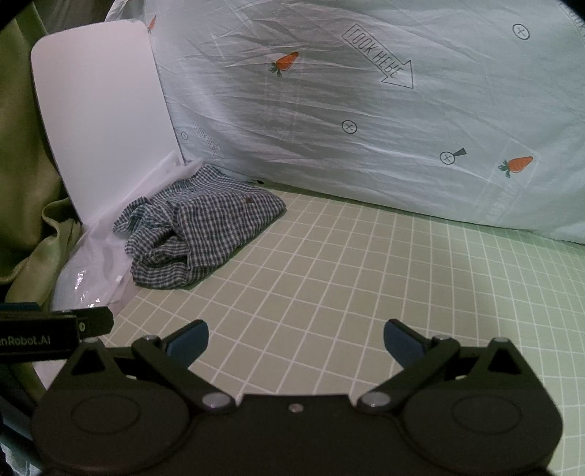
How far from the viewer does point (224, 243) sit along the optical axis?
0.459 metres

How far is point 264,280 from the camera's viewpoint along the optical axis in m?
0.429

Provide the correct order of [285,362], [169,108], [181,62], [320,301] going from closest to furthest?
[285,362], [320,301], [181,62], [169,108]

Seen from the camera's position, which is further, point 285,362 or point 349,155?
point 349,155

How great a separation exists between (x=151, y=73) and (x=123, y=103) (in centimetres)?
13.5

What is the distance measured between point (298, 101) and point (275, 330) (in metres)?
0.390

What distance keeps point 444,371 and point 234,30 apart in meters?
0.595

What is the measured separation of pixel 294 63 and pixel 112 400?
0.498m

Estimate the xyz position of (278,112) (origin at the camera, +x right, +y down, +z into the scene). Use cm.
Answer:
(-3.9, -27.5, 48.0)

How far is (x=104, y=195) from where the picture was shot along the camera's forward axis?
56.6 cm

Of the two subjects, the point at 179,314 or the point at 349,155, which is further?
the point at 349,155

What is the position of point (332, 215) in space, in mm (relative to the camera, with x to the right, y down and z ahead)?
(72, -81, 568)

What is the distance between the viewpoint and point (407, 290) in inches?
15.36

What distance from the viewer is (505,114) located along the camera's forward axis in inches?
11.29

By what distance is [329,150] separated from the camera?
1.578ft

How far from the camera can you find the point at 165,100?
2.144 feet

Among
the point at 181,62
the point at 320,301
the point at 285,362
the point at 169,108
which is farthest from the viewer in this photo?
the point at 169,108

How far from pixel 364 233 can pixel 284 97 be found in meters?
0.302

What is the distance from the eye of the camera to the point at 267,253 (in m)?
0.483

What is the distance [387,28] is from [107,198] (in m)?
0.719

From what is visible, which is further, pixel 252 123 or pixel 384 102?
pixel 252 123

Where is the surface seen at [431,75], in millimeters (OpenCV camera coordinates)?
(194, -261, 300)

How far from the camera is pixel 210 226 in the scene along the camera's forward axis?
0.454 m
